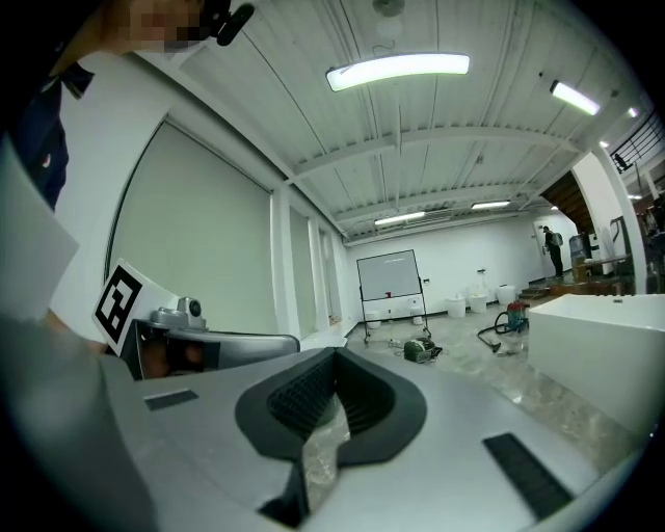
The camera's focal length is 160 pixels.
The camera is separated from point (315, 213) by 3.12 meters.
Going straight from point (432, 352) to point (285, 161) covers 3.30 meters.
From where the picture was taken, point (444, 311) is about 4.01 meters away.
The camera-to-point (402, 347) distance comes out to 2.45 meters.
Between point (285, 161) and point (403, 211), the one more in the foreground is point (285, 161).
